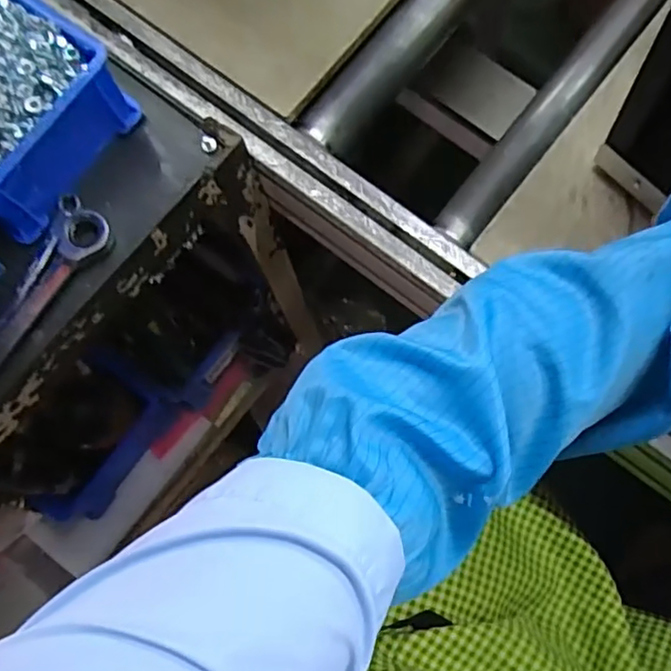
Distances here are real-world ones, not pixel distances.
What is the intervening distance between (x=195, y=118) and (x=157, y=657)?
449mm

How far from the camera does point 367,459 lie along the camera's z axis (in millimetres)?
217

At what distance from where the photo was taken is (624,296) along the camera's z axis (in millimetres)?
247

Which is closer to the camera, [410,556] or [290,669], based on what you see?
[290,669]

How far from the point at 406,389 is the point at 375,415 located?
0.095 ft

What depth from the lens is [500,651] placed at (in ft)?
1.51

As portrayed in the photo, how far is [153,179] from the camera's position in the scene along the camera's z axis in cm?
51.2

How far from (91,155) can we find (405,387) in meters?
0.37

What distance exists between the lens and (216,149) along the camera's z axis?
0.51 metres

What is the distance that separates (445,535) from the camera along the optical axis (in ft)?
0.84

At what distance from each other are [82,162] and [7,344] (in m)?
0.15

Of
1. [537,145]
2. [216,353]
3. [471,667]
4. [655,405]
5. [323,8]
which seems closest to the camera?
[655,405]

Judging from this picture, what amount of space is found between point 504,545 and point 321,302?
2.309 ft

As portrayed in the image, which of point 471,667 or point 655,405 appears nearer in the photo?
point 655,405

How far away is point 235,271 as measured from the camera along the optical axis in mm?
837

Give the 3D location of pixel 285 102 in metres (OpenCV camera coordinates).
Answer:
(-0.037, -0.185, 0.536)

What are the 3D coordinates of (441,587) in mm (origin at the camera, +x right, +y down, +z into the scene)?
(97, 229, 494)

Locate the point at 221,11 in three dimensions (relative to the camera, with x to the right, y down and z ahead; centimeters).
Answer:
(-9.1, -26.5, 56.8)

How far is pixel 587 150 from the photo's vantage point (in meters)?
0.48

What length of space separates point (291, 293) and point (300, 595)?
1.872 ft

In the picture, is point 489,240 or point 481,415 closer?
point 481,415

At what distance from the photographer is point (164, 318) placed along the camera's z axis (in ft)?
2.79

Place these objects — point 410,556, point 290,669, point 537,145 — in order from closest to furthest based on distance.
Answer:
point 290,669
point 410,556
point 537,145
